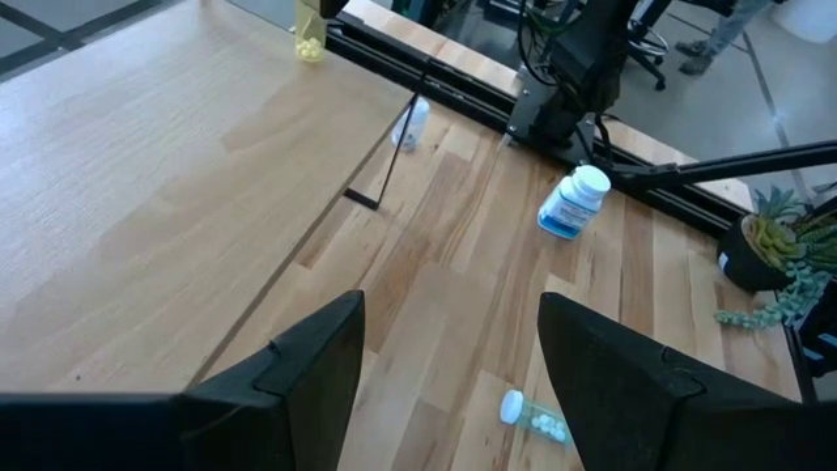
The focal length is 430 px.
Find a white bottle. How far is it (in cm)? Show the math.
Position in the image: (570, 207)
Edge pixels: (551, 232), (599, 170)
Size in pixels = sqrt((599 - 551)^2 + (232 - 170)^2) = 78 px
Actual size ≈ 9.0 cm
Distance from the camera = focal length * actual size / size in pixels = 430 * 9.0 / 78 = 49.6 cm
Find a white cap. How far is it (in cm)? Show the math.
Position in the image: (513, 399)
Edge pixels: (509, 423), (514, 390)
Size in pixels = sqrt((514 - 509)^2 + (423 - 390)^2) = 33 px
Actual size ≈ 2.7 cm
Distance from the camera = focal length * actual size / size in pixels = 430 * 2.7 / 33 = 35.2 cm
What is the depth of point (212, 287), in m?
0.207
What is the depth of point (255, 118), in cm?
28.1
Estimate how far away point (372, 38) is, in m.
0.618
